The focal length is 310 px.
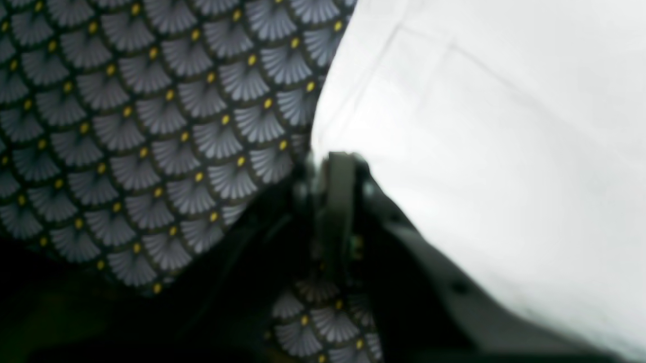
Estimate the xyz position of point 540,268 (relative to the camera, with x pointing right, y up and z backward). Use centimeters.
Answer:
(12.9, -5.2, -17.9)

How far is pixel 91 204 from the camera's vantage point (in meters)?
0.198

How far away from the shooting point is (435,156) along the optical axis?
0.182 meters

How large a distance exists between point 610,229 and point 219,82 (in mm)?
248

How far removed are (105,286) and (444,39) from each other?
26.2cm

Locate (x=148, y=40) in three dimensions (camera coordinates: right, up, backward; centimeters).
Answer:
(-10.9, 8.8, -19.3)

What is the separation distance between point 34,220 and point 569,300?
13.30 inches

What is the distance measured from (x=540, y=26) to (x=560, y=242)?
125mm

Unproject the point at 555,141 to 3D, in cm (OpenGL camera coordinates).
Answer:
(13.6, 2.3, -17.8)

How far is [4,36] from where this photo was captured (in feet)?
0.641

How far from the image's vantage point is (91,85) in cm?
19.5

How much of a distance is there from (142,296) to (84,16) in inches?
7.19

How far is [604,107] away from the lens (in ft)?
0.569

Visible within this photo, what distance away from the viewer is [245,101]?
19.3 centimetres

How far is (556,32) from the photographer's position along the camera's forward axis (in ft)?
0.570

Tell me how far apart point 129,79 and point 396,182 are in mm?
178

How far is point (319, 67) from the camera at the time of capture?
0.190 metres

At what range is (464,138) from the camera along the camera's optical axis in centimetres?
18.2
